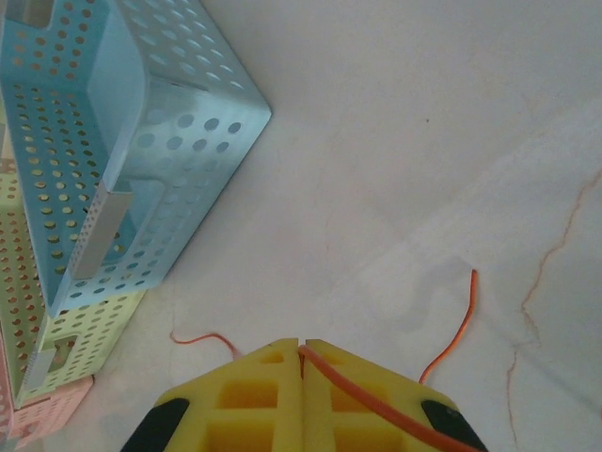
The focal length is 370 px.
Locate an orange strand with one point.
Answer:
(369, 400)

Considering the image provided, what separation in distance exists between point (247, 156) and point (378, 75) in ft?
0.32

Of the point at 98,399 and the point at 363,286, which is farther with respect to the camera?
the point at 98,399

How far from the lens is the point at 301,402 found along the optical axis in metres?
0.06

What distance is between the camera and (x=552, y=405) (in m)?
0.13

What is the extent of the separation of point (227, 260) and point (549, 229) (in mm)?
188

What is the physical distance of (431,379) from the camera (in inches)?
6.14

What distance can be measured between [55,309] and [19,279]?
0.922 ft

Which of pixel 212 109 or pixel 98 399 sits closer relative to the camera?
pixel 212 109

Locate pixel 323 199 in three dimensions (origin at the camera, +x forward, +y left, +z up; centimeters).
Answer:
(19.4, -1.3, 1.4)

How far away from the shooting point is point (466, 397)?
5.75 inches

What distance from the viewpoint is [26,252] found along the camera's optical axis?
485 mm

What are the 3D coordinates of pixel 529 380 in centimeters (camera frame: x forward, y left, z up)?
(13.1, -8.2, -5.5)

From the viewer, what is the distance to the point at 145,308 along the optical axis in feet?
1.13

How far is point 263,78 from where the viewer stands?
22.2 cm

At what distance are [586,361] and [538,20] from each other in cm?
11.5

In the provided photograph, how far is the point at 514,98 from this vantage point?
0.13 metres

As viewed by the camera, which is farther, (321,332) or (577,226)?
(321,332)
